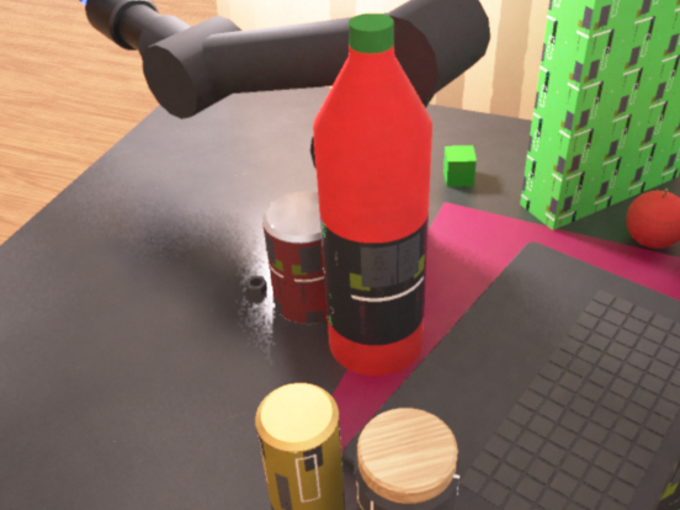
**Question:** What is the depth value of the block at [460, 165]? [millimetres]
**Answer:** 861

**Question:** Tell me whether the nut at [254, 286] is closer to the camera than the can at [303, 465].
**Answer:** no

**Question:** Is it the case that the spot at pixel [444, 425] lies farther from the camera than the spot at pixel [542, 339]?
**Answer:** no

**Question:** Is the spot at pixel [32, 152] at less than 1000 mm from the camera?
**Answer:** no

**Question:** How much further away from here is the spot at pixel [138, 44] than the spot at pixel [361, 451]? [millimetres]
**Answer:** 354

